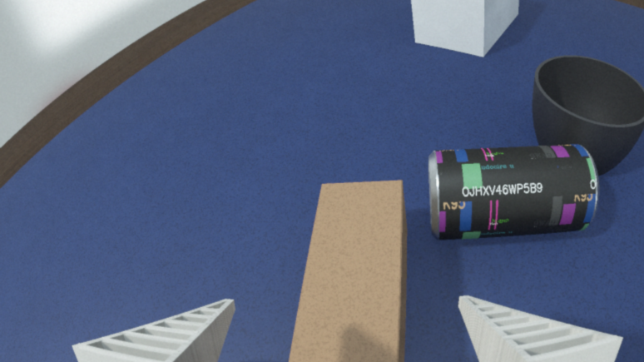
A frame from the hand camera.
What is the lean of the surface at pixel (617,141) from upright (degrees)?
2
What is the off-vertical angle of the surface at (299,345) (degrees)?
90
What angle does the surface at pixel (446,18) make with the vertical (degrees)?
0
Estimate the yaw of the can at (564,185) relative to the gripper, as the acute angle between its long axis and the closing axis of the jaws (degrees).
7
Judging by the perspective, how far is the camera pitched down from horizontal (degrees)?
45
